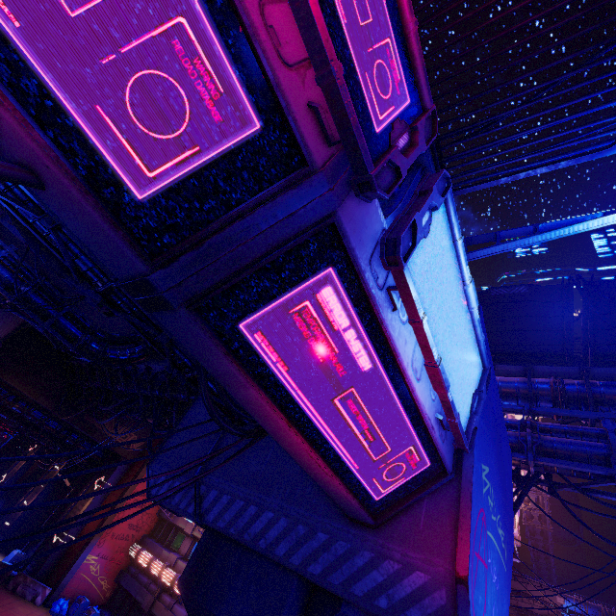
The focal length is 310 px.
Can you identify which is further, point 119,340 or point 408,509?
point 119,340

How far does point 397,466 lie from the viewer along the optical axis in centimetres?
448

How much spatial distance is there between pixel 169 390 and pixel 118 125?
15.7 metres

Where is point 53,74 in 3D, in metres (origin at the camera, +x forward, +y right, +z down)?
(1.74, -1.44, -1.32)

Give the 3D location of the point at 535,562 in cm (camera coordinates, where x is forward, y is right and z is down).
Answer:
(4606, 3404, 3807)

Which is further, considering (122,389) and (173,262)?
(122,389)

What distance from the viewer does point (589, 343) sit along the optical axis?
511 inches

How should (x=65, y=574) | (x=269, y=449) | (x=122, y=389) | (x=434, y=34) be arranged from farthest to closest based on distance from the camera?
(x=65, y=574) > (x=122, y=389) > (x=269, y=449) > (x=434, y=34)

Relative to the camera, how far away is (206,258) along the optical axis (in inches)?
92.2

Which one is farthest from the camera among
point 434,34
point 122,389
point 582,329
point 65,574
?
point 65,574

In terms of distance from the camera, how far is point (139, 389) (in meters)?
16.3

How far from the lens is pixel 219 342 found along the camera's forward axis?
2.66 m

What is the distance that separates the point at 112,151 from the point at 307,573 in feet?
22.4

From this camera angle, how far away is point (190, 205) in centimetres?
223

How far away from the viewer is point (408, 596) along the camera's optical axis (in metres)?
4.45

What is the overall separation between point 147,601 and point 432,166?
3123cm

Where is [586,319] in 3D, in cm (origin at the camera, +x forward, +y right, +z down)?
(1245, 1126, 45)

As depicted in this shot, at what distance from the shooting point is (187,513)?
9.23 m

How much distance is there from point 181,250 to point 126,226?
0.39 meters

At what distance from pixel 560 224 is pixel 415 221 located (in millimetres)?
3849

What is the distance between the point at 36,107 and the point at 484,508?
7.61m

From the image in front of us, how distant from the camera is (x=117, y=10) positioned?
171cm

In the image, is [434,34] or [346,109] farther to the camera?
[434,34]
